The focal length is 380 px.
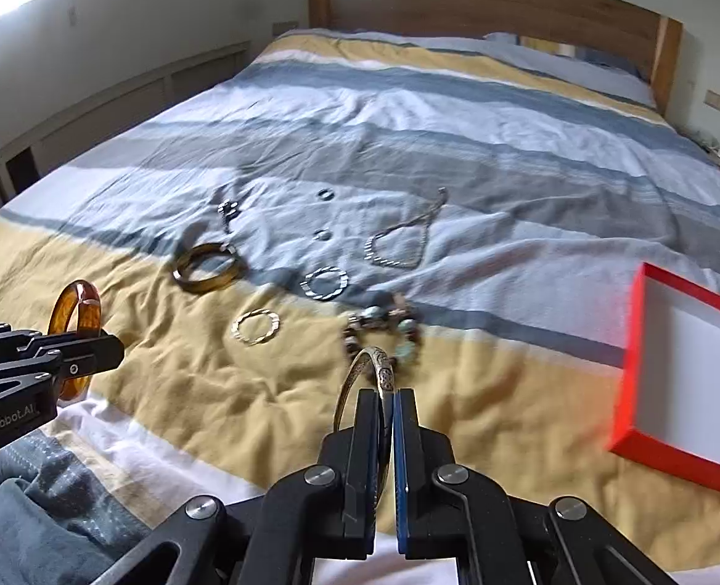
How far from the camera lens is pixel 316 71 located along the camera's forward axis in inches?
46.70

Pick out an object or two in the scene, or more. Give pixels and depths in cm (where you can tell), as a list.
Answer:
- thin silver bangle (371, 366)
- open red box (633, 351): 24.8 cm

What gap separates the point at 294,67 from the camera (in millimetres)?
1215

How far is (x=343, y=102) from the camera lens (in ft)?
2.735

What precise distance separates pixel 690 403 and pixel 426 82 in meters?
1.077

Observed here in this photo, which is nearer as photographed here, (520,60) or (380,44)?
(520,60)

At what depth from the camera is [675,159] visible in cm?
66.5

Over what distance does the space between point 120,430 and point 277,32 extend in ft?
7.402

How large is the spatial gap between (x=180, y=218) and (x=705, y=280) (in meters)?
0.684

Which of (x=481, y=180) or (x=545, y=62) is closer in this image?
(x=481, y=180)

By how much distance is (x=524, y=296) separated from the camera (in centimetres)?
33.9

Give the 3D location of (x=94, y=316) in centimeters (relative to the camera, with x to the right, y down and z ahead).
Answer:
(-14.1, 1.2, 16.5)

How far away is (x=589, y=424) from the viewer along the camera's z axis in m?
0.237

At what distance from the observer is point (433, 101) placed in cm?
83.6

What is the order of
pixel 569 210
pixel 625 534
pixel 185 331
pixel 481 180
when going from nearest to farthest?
pixel 625 534 < pixel 185 331 < pixel 569 210 < pixel 481 180

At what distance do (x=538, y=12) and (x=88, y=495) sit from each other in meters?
2.023

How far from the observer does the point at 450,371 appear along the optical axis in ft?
0.918

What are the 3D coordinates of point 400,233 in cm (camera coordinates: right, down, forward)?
(4.5, -6.5, 41.6)
